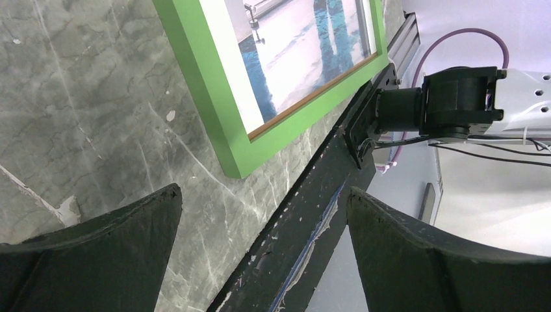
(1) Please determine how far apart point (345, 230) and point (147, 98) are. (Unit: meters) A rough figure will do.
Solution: about 0.30 meters
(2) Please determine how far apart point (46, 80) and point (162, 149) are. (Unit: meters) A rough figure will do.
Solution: about 0.07 meters
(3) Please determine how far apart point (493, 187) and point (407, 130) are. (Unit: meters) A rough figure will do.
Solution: about 0.76 meters
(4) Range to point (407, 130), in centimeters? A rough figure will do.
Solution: about 39 centimeters
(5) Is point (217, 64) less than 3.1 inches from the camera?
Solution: no
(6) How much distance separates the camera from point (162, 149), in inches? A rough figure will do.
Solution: about 7 inches
